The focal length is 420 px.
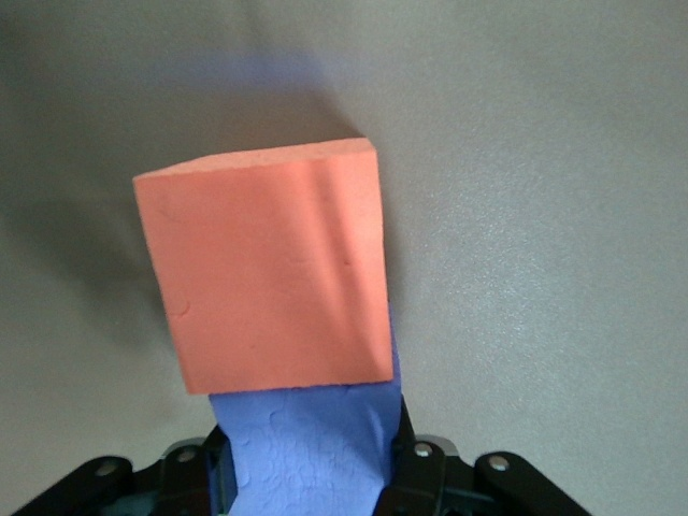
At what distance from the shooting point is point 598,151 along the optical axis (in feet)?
0.482

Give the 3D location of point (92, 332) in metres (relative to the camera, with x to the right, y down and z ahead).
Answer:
(-0.107, 0.031, 0.174)

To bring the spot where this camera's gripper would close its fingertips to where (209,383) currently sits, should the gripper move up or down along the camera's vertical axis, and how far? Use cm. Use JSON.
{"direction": "up", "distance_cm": 2.7}

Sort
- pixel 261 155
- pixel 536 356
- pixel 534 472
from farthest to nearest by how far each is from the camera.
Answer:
pixel 536 356
pixel 261 155
pixel 534 472

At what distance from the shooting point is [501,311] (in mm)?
167

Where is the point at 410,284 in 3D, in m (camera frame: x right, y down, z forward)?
(0.025, 0.010, 0.165)

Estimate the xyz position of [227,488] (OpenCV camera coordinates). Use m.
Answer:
(-0.034, 0.066, 0.119)

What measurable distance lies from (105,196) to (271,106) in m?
0.072

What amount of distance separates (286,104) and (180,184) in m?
0.062

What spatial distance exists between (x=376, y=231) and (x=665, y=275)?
13.3 centimetres

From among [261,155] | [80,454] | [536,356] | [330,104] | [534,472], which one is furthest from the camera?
[80,454]

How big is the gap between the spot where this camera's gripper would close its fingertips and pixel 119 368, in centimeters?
9.0

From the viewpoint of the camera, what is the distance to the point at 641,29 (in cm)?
13.5

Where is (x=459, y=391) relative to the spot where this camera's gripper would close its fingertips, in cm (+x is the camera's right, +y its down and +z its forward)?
(6.0, -0.2, 1.6)

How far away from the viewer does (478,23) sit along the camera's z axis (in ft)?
0.444

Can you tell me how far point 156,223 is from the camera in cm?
10.0

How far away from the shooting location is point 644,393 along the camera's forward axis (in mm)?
178

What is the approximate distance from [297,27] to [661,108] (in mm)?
127

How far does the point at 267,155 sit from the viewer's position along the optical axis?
12.1 centimetres

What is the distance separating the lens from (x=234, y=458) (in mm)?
123

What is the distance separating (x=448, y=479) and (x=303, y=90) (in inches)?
5.04

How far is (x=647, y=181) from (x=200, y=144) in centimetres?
16.3

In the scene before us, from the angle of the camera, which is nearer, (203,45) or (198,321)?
(198,321)

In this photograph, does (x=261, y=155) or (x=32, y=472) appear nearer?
(x=261, y=155)

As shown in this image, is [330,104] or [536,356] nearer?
[330,104]

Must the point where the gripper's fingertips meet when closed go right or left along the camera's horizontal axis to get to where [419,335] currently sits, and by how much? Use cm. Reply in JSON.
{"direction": "right", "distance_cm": 4.1}

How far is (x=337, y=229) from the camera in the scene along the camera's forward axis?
0.100m
